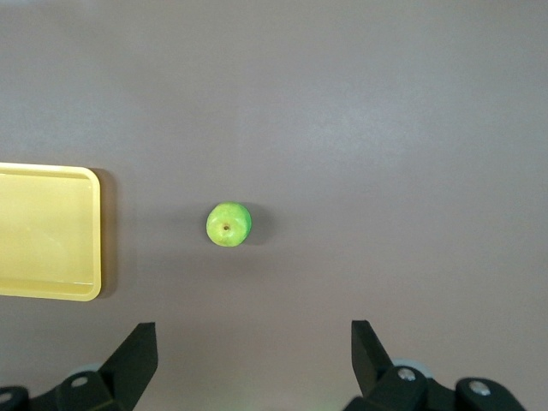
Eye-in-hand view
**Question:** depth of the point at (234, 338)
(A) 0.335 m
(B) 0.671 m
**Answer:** (B) 0.671 m

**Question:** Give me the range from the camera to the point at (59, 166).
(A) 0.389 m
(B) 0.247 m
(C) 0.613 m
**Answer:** (C) 0.613 m

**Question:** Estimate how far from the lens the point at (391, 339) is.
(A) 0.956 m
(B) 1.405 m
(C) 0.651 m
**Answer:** (C) 0.651 m

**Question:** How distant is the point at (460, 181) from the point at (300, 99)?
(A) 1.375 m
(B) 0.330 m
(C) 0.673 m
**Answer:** (B) 0.330 m

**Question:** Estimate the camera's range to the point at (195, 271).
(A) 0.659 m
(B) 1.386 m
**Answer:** (A) 0.659 m

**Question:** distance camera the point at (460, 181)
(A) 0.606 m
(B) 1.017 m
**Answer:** (A) 0.606 m

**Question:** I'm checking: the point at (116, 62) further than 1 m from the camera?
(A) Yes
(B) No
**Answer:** (B) No

